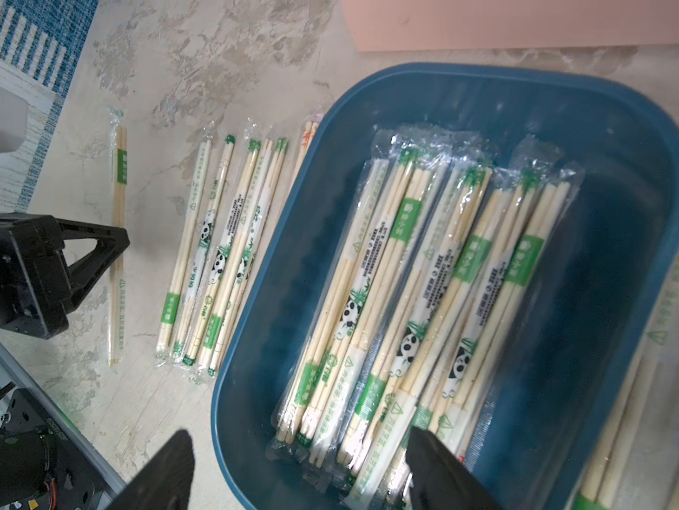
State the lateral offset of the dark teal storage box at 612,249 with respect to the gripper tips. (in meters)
right 0.151 meters
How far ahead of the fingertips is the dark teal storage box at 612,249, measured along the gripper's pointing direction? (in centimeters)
roughly 8.1 centimeters
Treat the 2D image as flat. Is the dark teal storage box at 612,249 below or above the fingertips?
above
